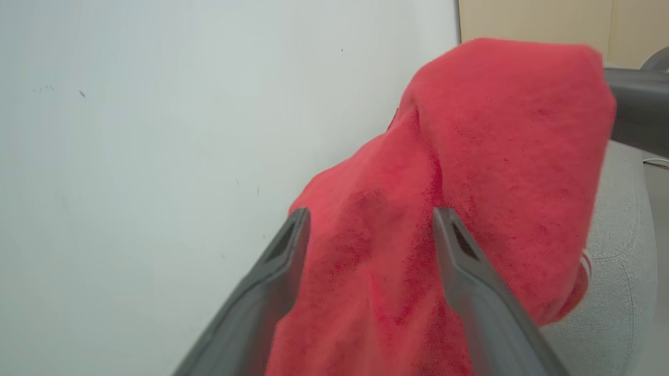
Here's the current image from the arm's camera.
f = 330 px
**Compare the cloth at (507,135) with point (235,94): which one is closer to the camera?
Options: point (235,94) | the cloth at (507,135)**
the cloth at (507,135)

